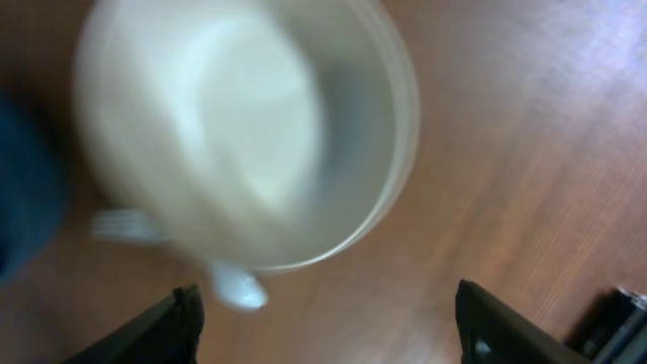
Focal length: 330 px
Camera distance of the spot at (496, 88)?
around 20.7 cm
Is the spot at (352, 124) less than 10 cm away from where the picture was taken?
no
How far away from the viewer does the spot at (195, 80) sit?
around 22.6 cm
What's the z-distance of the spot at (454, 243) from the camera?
around 24.6 cm
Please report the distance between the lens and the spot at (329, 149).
around 23.2 cm
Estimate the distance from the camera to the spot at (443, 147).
around 22.3 cm
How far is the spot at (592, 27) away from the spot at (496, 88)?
around 5.9 cm
